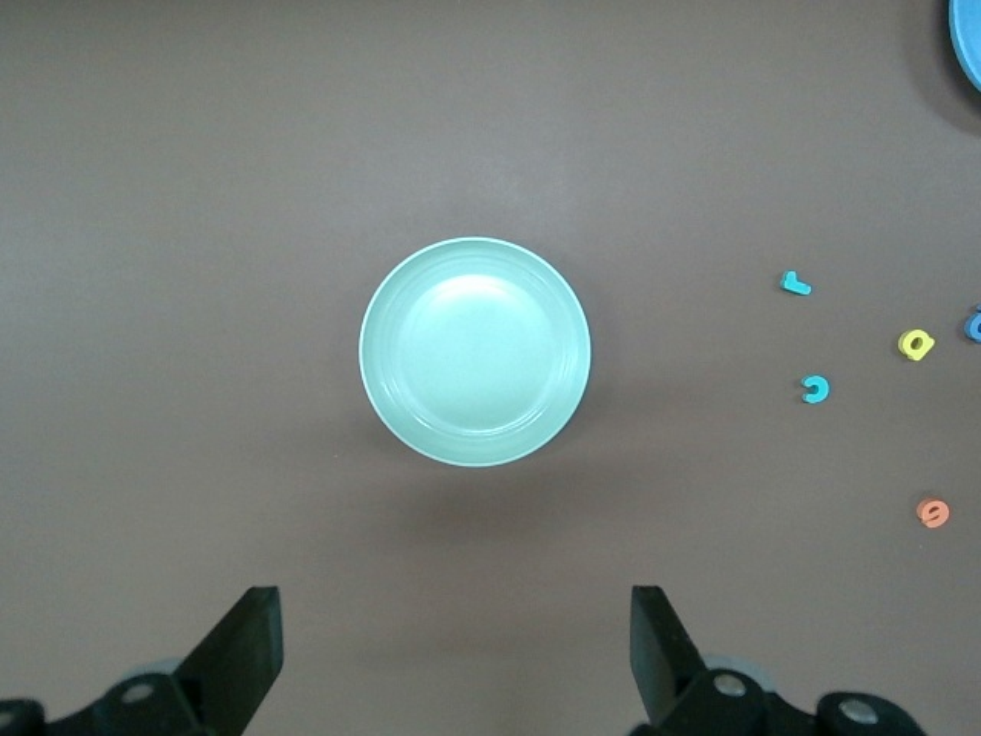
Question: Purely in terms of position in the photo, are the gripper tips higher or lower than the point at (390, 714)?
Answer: higher

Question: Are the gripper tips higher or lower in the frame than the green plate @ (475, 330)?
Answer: lower

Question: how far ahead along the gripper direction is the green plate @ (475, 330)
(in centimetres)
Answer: 36.5

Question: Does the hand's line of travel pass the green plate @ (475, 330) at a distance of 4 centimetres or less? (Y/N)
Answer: N

